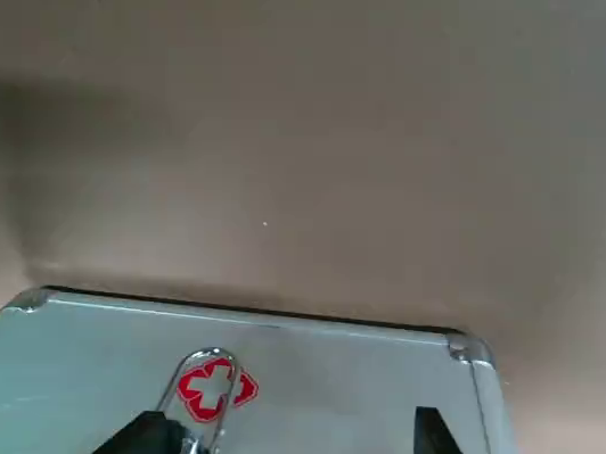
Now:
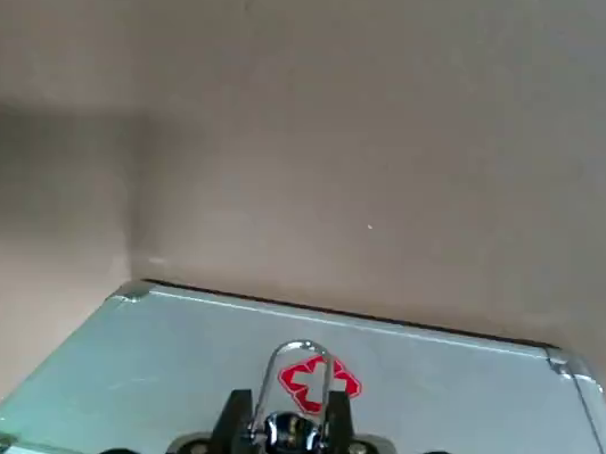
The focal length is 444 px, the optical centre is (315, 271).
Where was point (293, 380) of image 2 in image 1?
[189, 387]
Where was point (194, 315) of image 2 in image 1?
[93, 323]
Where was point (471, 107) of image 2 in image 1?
[348, 100]
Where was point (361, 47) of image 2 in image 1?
[230, 39]
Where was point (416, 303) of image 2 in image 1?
[321, 296]
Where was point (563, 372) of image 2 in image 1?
[461, 358]
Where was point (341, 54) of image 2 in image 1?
[210, 47]
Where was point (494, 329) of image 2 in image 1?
[399, 317]
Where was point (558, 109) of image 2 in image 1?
[434, 101]
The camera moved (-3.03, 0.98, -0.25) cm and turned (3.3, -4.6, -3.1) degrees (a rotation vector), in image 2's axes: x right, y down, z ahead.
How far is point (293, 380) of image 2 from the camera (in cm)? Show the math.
Same point in image 1: (189, 387)
Lens distortion: small
Corrected for the turn = (189, 387) rotated by (-3.3, 4.6, 3.1) degrees = (218, 406)
Parallax in x = 218 - 293 = -75 px
Pixels from centre = 218 - 315 = -97 px
Depth = (focal length * move right - pixels from centre * move ahead) / parallax = (444 * (-3.03) - (-97) * (-0.25)) / (-75) = (-1345.32 - 24.25) / (-75) = -1369.57 / (-75) = 18.3 cm
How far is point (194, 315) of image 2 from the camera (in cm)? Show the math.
Same point in image 1: (93, 323)
Lens distortion: small
Corrected for the turn = (93, 323) rotated by (-3.3, 4.6, 3.1) degrees = (131, 336)
Parallax in x = 131 - 194 = -63 px
Pixels from centre = 131 - 315 = -184 px
Depth = (focal length * move right - pixels from centre * move ahead) / parallax = (444 * (-3.03) - (-184) * (-0.25)) / (-63) = (-1345.32 - 46) / (-63) = -1391.32 / (-63) = 22.1 cm
